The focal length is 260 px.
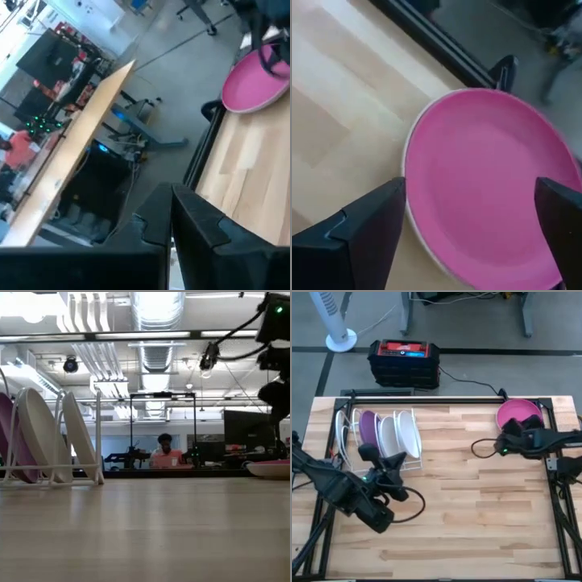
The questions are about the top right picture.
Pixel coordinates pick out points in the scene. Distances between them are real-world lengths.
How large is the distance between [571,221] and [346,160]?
185 millimetres

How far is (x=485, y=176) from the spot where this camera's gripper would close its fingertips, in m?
0.157

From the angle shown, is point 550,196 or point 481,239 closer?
point 550,196

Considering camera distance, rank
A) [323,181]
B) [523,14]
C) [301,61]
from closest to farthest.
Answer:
[323,181] → [301,61] → [523,14]

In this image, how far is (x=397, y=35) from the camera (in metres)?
0.297

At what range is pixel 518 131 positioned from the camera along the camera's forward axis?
11.48 inches

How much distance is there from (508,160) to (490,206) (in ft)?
0.191

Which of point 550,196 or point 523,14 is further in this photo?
point 523,14

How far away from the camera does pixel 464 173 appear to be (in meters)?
0.252

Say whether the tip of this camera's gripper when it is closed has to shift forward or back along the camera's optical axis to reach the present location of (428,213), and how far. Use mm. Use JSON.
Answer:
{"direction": "forward", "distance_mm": 106}

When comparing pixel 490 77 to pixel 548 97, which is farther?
pixel 548 97

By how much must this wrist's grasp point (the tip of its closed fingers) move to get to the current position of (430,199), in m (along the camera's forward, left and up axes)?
(0.114, 0.023, -0.028)

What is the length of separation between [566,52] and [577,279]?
2.309m

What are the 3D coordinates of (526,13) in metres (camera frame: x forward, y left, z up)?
(2.049, -0.726, 1.070)

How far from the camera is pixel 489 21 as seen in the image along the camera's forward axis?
188.9cm

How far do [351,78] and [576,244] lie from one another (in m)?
0.235

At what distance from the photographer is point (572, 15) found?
81.04 inches

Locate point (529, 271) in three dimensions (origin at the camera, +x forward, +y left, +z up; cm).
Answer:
(22.4, -8.2, -11.2)

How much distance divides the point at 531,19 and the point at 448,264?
90.76 inches

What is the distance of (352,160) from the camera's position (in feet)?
0.730

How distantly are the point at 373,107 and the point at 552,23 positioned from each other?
226.6cm

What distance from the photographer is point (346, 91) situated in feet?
0.802

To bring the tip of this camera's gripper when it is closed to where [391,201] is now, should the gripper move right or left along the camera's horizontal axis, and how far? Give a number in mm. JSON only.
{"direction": "left", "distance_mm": 32}

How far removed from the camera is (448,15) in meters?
1.726

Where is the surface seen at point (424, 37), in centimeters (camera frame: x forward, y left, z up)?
(30.2, 1.4, 12.5)

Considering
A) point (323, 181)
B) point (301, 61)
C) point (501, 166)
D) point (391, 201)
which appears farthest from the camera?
point (501, 166)

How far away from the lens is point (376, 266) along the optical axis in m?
0.075
